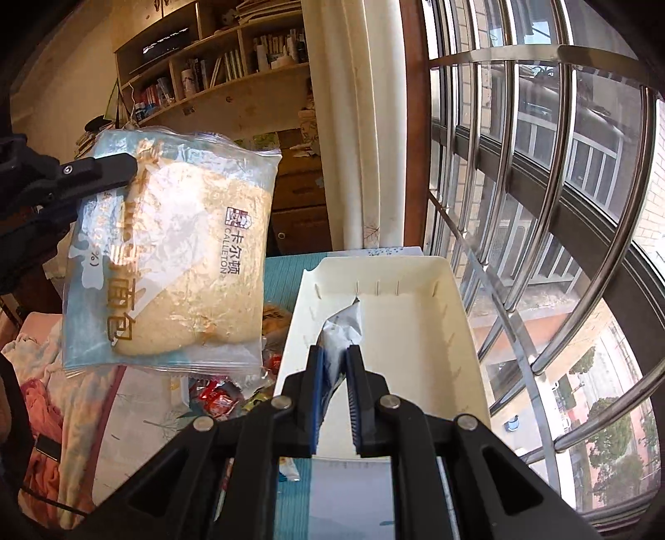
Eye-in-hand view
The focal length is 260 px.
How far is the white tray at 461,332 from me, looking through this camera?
Approx. 32.1 centimetres
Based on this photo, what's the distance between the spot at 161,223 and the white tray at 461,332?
Approx. 36.0 centimetres
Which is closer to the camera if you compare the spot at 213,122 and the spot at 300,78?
The spot at 300,78
